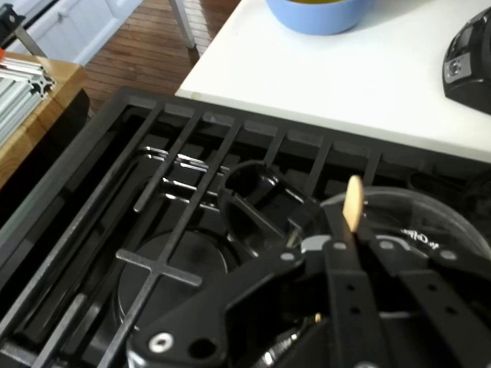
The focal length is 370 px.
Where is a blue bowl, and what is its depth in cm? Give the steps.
Location: (327, 18)
Edge pixels: (276, 17), (362, 17)
Apparent size = 362 − 276 = 86 px
Actual size ≈ 11.8 cm
Distance = focal length × actual size ÷ apparent size = 370 × 11.8 ÷ 86 = 50.8 cm
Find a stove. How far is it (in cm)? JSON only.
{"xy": [61, 276], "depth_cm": 38.3}
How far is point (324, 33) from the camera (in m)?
0.517
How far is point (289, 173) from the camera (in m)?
0.409
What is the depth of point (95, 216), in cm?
40.4
